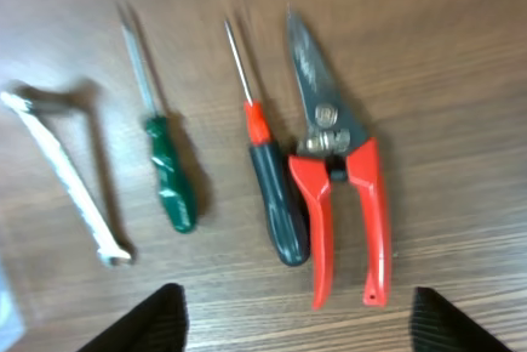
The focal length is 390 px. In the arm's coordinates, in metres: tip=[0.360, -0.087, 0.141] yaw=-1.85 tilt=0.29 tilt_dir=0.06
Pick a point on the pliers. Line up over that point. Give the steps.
Pliers: at (338, 155)
Going straight down, the gripper lands at: (323, 179)
Gap right in the image: about 0.010 m
Gap up in the image: about 0.017 m
Image right, in the arm's axes = (cos(yaw), sin(yaw)) = (cos(-1.85), sin(-1.85)) = (-0.276, -0.961)
Image up, in the arm's axes = (-sin(yaw), cos(yaw)) = (0.961, -0.276)
Move = gap right * image right + gap up * image up = 0.010 * (-0.276, -0.961) + 0.017 * (0.961, -0.276) = (0.014, -0.014) m
Goal = tip + move = (0.360, -0.087) + (0.014, -0.014) = (0.374, -0.101) m
Length of the move = sqrt(0.014^2 + (-0.014)^2) = 0.01980 m
Lined up before moving (within 0.02 m)? 0.01980 < 0.02, so yes
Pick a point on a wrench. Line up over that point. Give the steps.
Wrench: at (17, 100)
Going straight down, the gripper lands at: (323, 179)
Gap right in the image: about -0.172 m
Gap up in the image: about 0.046 m
Image right, in the arm's axes = (cos(yaw), sin(yaw)) = (cos(-1.85), sin(-1.85)) = (-0.276, -0.961)
Image up, in the arm's axes = (-sin(yaw), cos(yaw)) = (0.961, -0.276)
Move = gap right * image right + gap up * image up = -0.172 * (-0.276, -0.961) + 0.046 * (0.961, -0.276) = (0.092, 0.153) m
Goal = tip + move = (0.360, -0.087) + (0.092, 0.153) = (0.452, 0.066) m
Length of the move = sqrt(0.092^2 + 0.153^2) = 0.179 m
Lined up before moving (within 0.02 m)? 0.179 >= 0.02, so no
